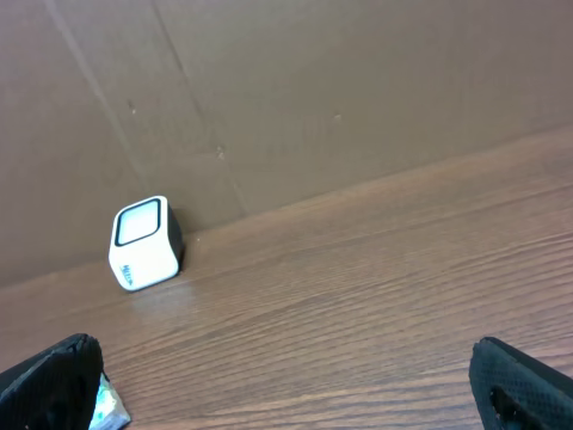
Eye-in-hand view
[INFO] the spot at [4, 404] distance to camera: 0.065 m
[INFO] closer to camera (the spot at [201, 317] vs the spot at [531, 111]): The spot at [201, 317]
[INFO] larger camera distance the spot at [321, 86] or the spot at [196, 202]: The spot at [196, 202]
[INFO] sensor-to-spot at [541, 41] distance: 0.516 m
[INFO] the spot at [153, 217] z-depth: 0.577 m
